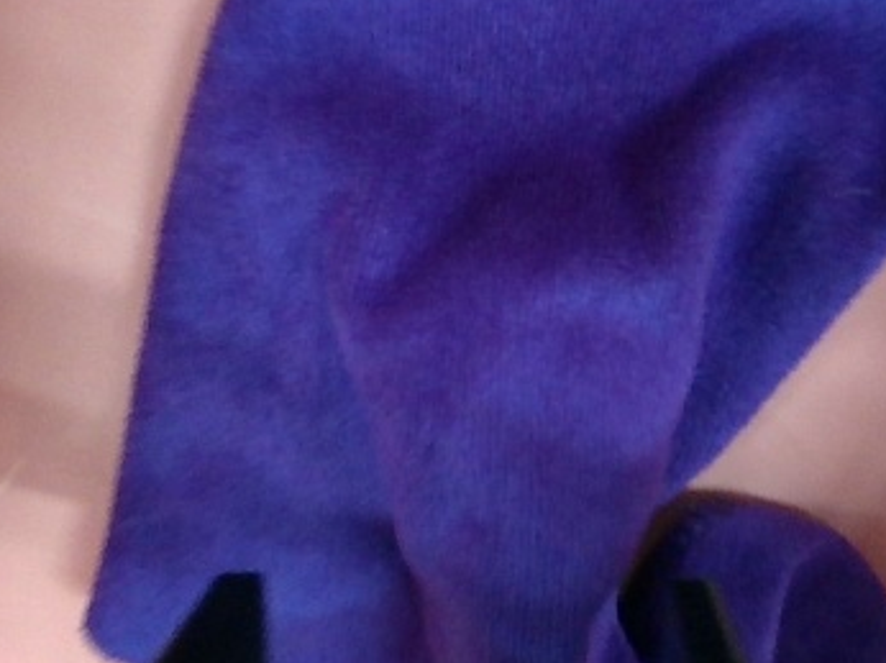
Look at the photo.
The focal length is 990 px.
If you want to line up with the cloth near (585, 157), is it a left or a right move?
Confirmed: right.
